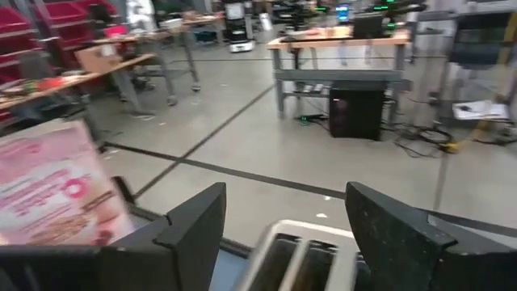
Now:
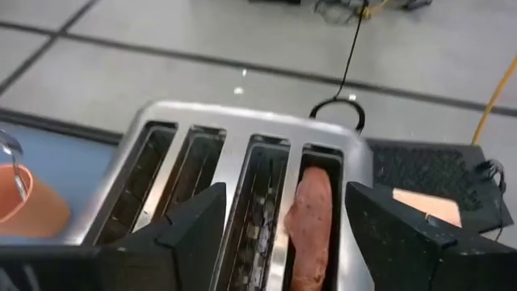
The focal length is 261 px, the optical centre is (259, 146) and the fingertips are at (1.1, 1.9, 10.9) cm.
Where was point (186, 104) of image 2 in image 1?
[299, 223]
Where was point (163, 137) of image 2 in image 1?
[283, 247]
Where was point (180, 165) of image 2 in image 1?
[299, 270]
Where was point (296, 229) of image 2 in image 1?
out of view
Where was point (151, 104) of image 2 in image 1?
[277, 222]
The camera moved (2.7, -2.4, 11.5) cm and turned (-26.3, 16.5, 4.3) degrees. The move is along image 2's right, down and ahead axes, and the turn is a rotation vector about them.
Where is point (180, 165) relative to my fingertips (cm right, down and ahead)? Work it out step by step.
Same point in image 1: (299, 270)
Lens distortion: small
With the camera's turn undone = (299, 270) rotated by (26.3, -16.5, -4.3) degrees = (226, 141)
Disparity in x = 226 − 180 = 46 px
Pixels from centre = 226 − 259 = -33 px
Depth = (focal length × move right − pixels from centre × move ahead) / disparity = (261 × 2.7 − (-33) × 11.5) / 46 = (704.7 − (-379.5)) / 46 = 1084.2 / 46 = 23.6 cm
Right of the camera = (x − centre x) × depth / focal length = (180 − 259) × 23.6 / 261 = -7.1 cm
Down from the camera = (y − centre y) × depth / focal length = (165 − 146) × 23.6 / 261 = 1.7 cm
From the fingertips = (right, down, depth) − fingertips = (-7.1, 1.7, 23.6) − (1.1, 1.9, 10.9) = (-8.2, -0.2, 12.7) cm
Between the fingers? no
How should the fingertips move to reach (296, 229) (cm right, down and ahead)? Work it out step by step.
Same point in image 1: out of view, so can't triangulate
Estimated depth ≈ 18.8 cm
Right of the camera = (x − centre x) × depth / focal length = (296 − 259) × 18.8 / 261 = 2.7 cm
Down from the camera = (y − centre y) × depth / focal length = (229 − 146) × 18.8 / 261 = 6.0 cm
From the fingertips = (right, down, depth) − fingertips = (2.7, 6.0, 18.8) − (1.1, 1.9, 10.9) = (1.6, 4.1, 7.9) cm
Between the fingers? no
